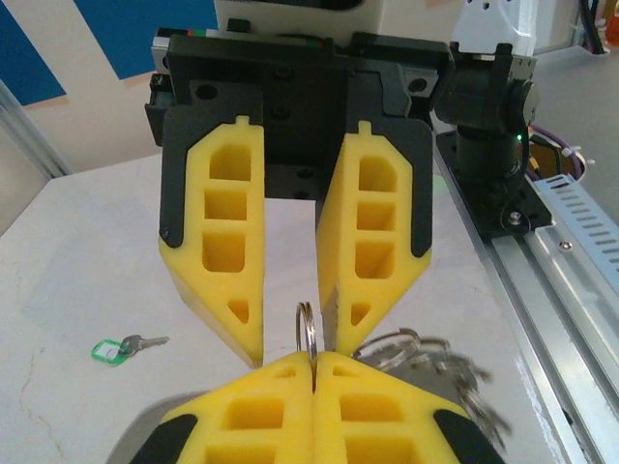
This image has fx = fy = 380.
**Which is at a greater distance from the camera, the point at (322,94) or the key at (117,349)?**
The key at (117,349), by depth.

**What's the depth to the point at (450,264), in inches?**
Depth: 14.5 inches.

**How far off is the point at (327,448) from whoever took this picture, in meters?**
0.054 meters, roughly.

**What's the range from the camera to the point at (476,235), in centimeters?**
38.8 centimeters from the camera.

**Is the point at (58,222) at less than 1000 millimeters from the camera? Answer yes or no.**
Yes

